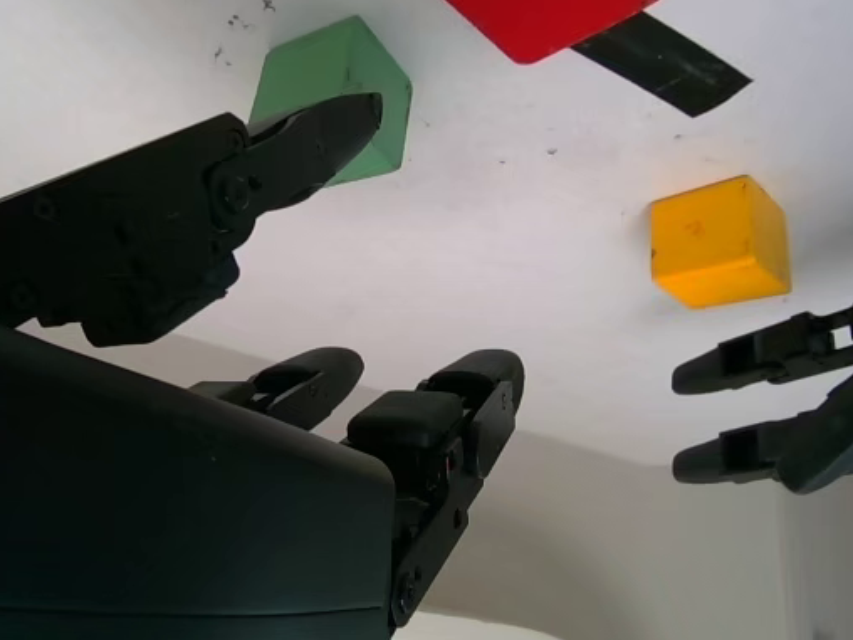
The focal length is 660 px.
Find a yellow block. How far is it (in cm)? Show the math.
Position in the image: (719, 236)
Edges: (709, 187), (727, 303)
Apparent size = sqrt((727 - 709)^2 + (303 - 187)^2) = 117 px
True size ≈ 6.0 cm
Distance from the camera = focal length * true size / apparent size = 660 * 6.0 / 117 = 33.8 cm
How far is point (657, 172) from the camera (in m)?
0.327
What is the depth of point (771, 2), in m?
0.225
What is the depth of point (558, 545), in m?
1.290
